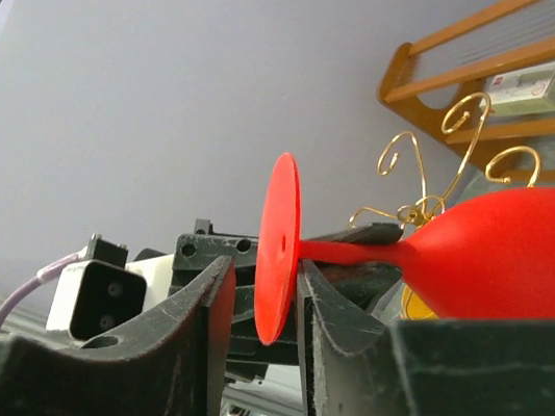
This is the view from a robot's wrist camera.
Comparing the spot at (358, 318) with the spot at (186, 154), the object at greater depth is the spot at (186, 154).
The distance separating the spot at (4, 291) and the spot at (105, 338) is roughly 858 millimetres.
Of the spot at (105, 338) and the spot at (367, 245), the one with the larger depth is the spot at (367, 245).
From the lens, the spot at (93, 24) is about 672 millimetres away.
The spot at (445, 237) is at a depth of 170 millimetres.
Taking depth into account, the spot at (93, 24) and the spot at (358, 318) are 742 millimetres apart.
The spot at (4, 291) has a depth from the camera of 768 millimetres.
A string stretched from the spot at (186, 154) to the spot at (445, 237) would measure 639 millimetres.
